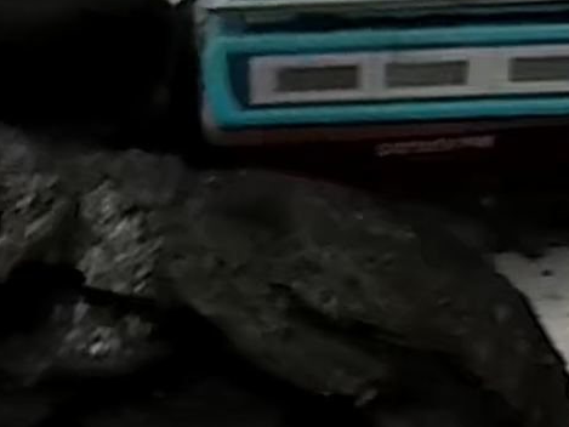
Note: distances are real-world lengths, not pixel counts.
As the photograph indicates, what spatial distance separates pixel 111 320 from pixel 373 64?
29.3 centimetres

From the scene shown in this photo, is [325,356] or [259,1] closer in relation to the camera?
[325,356]

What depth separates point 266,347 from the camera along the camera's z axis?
50.2 centimetres

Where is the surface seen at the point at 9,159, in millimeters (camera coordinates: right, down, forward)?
(-168, -33, 584)

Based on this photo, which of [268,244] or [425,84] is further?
[425,84]

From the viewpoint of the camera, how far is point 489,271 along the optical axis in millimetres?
674

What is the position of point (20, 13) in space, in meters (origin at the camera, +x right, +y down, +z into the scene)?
(-0.233, -0.175, 0.851)

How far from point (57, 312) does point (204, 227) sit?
10.2cm

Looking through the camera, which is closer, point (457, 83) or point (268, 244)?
point (268, 244)

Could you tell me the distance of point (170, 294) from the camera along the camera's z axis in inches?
20.74

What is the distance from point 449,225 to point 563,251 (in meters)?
0.09

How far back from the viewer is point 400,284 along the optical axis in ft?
1.93

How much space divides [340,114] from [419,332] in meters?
0.22

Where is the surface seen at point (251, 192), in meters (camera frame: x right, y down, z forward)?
(-0.022, -0.014, 0.633)

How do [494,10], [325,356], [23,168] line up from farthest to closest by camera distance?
[494,10] → [23,168] → [325,356]

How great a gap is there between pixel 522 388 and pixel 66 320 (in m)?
0.28

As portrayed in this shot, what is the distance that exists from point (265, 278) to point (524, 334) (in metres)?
0.19

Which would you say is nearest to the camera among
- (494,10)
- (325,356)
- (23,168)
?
(325,356)

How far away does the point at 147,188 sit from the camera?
0.62m

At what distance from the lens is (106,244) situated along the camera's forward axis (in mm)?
573

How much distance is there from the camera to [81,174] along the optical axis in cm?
61.6

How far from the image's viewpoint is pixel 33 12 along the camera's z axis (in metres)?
0.86

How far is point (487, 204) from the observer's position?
2.479 feet
